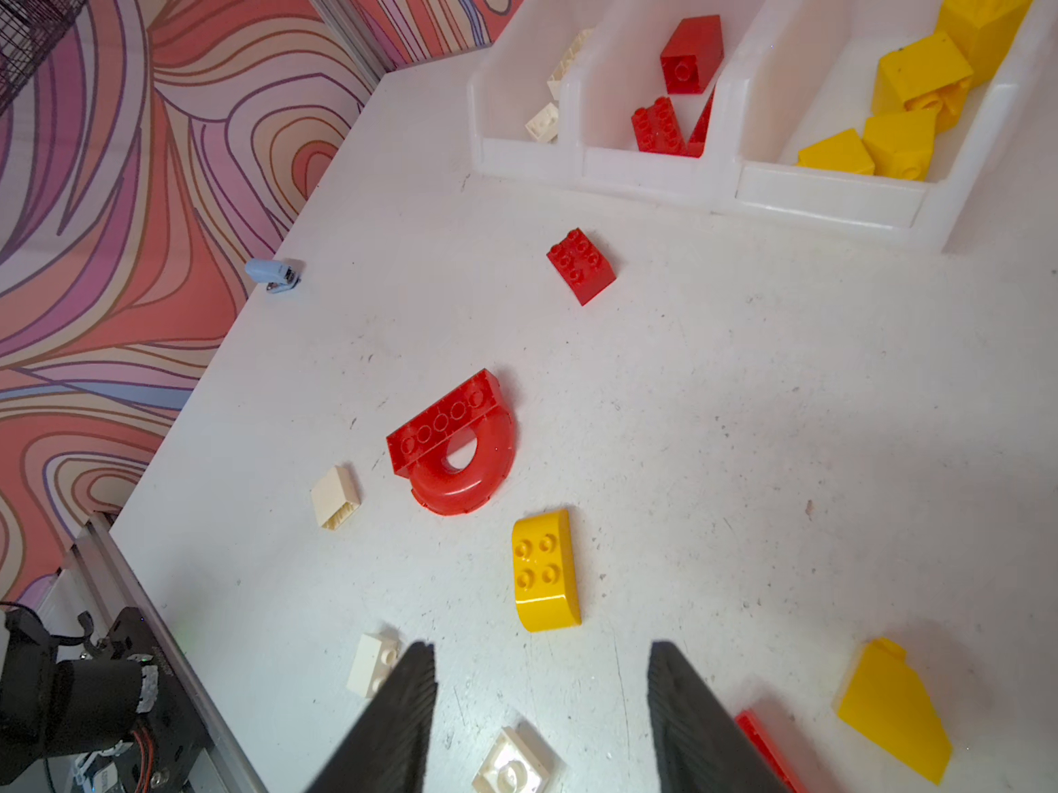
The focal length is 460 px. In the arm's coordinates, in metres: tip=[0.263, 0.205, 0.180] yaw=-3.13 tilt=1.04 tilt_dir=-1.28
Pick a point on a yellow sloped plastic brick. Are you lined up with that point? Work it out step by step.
Yellow sloped plastic brick: at (888, 709)
Where the gripper would land if it went straight down: (684, 679)
Offset right in the image ≈ 0.079 m
Offset up in the image ≈ -0.009 m
Image right, in the arm's axes = (cos(yaw), sin(yaw)) = (cos(-3.13), sin(-3.13)) = (-1.000, -0.012)
Image up, in the arm's axes = (-sin(yaw), cos(yaw)) = (0.012, -1.000)
Move = offset right × image right + offset up × image up = 0.079 × (-1.000, -0.012) + (-0.009) × (0.012, -1.000) = (-0.079, 0.008) m
New position = tip + move = (0.263, 0.205) + (-0.079, 0.008) = (0.184, 0.213) m
Distance to move = √((-0.079)² + 0.008²) = 0.079 m
Lined up (within 0.02 m)? 0.079 ≥ 0.02, so no
